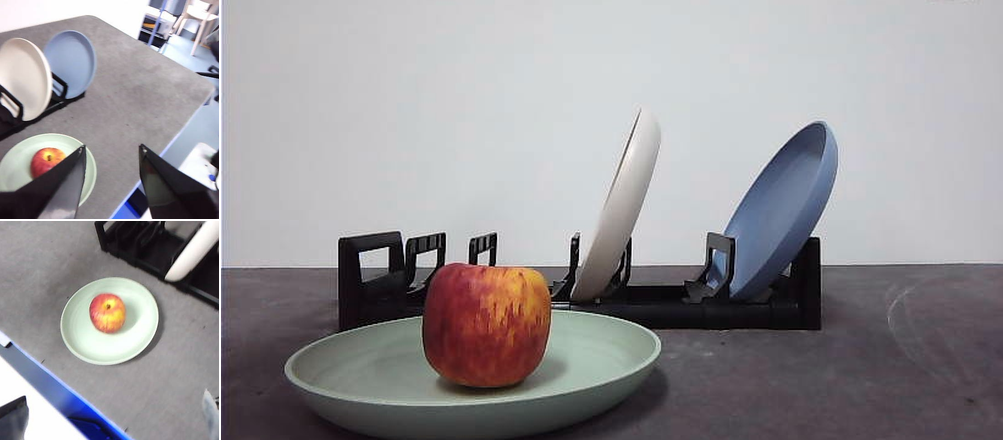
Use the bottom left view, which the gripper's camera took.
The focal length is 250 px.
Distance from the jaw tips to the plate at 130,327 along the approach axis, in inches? 15.0 inches along the approach axis.
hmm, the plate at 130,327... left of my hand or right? Right, that's it.
